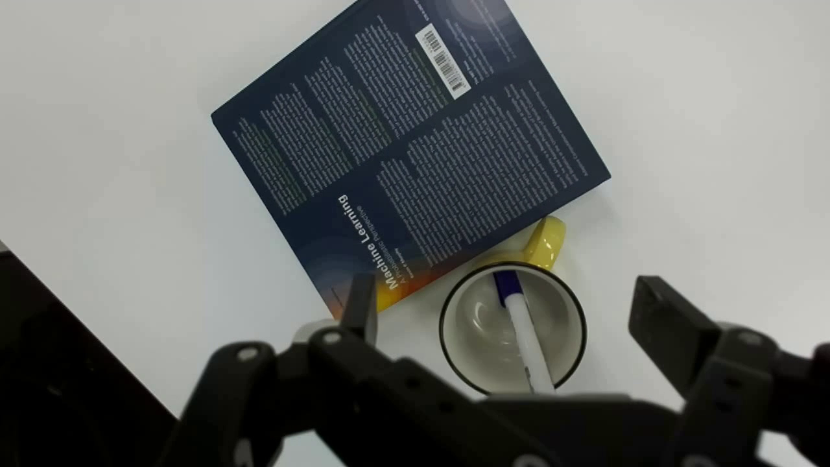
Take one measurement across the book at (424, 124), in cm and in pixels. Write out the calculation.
Physical span ~ 23.5 cm
Edges: (273, 217), (537, 56)
Apparent span = sqrt((537 - 273)**2 + (217 - 56)**2) = 309 px
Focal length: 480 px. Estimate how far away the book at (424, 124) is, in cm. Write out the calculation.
Distance = focal length * physical span / apparent span = 480 * 23.5 / 309 = 36.5 cm
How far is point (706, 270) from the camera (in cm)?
37.0
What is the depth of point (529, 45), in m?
0.33
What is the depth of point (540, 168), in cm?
34.0
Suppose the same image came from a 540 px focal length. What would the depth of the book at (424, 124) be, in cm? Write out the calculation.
Distance = focal length * physical span / apparent span = 540 * 23.5 / 309 = 41.1 cm
